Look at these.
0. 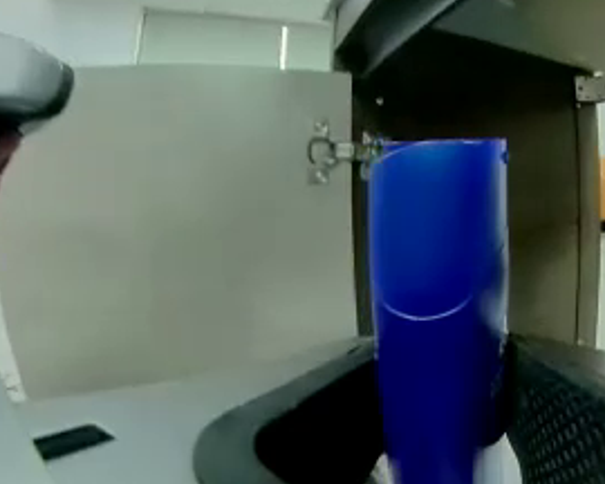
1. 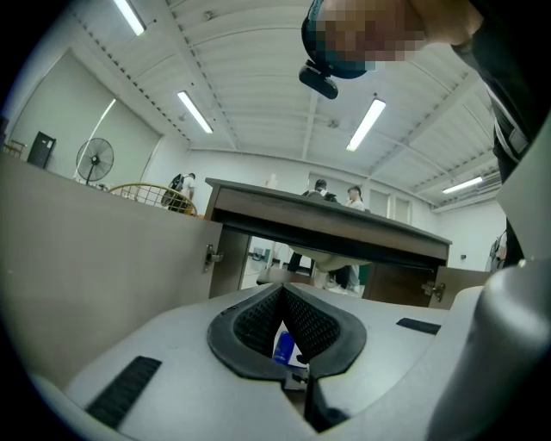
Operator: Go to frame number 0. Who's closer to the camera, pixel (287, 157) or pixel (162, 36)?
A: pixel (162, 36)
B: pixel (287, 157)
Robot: B
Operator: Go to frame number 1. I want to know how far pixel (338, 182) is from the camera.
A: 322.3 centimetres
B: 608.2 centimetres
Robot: A
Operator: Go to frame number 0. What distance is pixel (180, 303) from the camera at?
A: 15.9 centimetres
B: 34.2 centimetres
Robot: B
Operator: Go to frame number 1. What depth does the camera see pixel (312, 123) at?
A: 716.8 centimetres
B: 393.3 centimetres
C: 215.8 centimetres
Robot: C
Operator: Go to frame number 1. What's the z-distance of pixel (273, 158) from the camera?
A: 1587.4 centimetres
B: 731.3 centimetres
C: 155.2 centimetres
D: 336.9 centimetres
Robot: D
